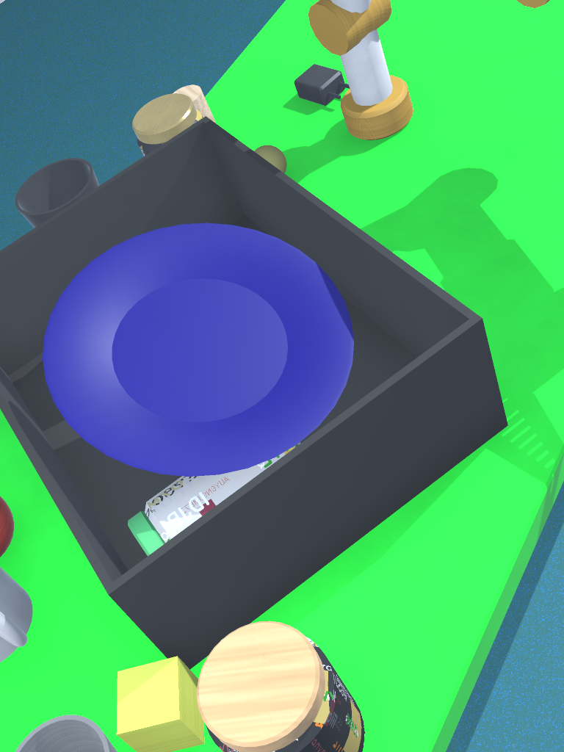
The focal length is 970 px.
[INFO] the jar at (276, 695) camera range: 0.542 m
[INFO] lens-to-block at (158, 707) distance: 0.621 m
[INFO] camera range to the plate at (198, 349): 0.736 m
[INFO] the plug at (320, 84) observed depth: 1.068 m
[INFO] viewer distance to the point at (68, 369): 0.715 m
